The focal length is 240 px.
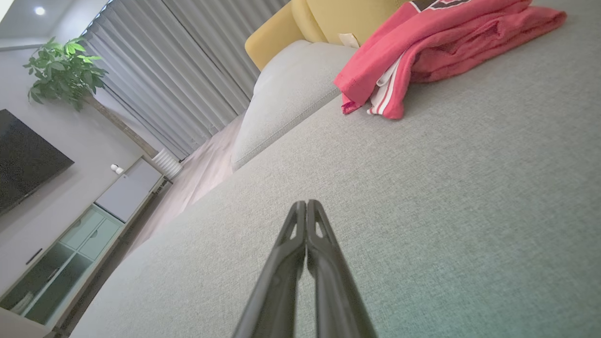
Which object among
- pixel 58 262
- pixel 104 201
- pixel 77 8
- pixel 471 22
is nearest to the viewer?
pixel 471 22

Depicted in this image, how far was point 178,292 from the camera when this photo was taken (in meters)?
0.277

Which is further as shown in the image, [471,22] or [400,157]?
[471,22]

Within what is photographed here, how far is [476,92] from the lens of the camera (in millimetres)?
221

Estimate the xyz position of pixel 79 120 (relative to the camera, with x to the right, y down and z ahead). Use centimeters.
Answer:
(-264.4, -58.1, 284.2)

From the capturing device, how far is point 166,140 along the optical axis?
4013mm

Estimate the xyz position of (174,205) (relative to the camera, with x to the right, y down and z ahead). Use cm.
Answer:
(-121.6, 35.6, 227.9)

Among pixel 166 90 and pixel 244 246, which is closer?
pixel 244 246

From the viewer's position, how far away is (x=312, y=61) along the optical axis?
3.202 ft

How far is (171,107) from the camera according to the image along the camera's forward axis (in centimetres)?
379.0

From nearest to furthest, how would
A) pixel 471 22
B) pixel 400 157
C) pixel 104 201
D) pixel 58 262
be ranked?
pixel 400 157, pixel 471 22, pixel 58 262, pixel 104 201

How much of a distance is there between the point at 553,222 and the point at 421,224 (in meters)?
0.069

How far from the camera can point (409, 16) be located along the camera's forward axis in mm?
321

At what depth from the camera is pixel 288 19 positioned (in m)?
2.561

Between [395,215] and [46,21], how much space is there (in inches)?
175.72

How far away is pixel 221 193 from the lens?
0.432 m

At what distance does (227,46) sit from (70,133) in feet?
7.205

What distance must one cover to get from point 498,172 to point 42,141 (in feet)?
10.992

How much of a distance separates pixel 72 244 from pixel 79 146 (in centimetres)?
142.9

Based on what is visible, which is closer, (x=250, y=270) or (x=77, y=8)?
(x=250, y=270)

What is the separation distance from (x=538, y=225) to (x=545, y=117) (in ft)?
0.288

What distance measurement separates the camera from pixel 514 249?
125 mm

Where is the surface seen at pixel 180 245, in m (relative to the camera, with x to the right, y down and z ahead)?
(-0.190, 0.121, 0.370)
